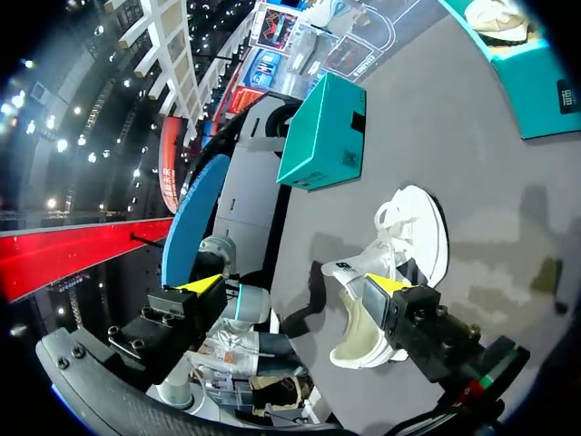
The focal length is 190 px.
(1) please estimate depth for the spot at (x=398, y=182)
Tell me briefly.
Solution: The scene depth at the spot at (x=398, y=182) is 0.337 m.
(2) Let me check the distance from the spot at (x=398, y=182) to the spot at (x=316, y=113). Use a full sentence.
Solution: The direct distance between the spot at (x=398, y=182) and the spot at (x=316, y=113) works out to 0.491 m.
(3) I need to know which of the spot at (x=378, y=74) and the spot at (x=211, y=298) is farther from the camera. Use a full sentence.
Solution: Between the spot at (x=211, y=298) and the spot at (x=378, y=74), the one that lies farther from the camera is the spot at (x=378, y=74).
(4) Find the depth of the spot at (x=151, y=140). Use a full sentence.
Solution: The z-distance from the camera to the spot at (x=151, y=140) is 4.899 m.
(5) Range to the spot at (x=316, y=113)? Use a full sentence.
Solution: From the lens, the spot at (x=316, y=113) is about 0.690 m away.
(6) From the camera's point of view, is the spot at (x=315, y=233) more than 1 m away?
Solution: No.
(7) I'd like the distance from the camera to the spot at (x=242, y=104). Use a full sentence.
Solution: Along the camera's viewing axis, the spot at (x=242, y=104) is 6.029 m out.
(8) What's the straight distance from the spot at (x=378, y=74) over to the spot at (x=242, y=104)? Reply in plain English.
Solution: Straight-line distance, the spot at (x=378, y=74) to the spot at (x=242, y=104): 6.860 m.
